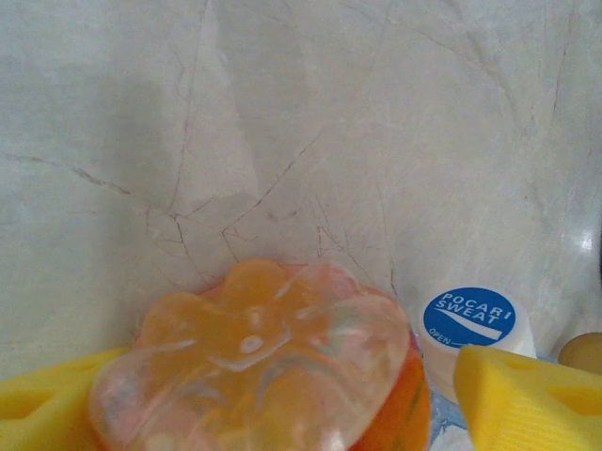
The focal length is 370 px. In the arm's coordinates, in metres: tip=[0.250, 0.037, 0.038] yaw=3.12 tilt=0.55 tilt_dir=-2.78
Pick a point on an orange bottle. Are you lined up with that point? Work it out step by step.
Orange bottle: at (254, 366)
Going straight down, the gripper lands at: (298, 366)
Error right in the image ≈ -0.016 m
Error up in the image ≈ 0.013 m
Image right, in the arm's axes = (cos(yaw), sin(yaw)) = (cos(3.12), sin(3.12)) = (-1.000, 0.022)
Image up, in the arm's axes = (-sin(yaw), cos(yaw)) = (-0.022, -1.000)
Move = error right × image right + error up × image up = -0.016 × (-1.000, 0.022) + 0.013 × (-0.022, -1.000) = (0.016, -0.013) m
Target = tip + move = (0.250, 0.037) + (0.016, -0.013) = (0.266, 0.024) m
Length of the move = √(0.016² + (-0.013)²) = 0.021 m
Lined up (within 0.02 m)? 0.021 ≥ 0.02, so no
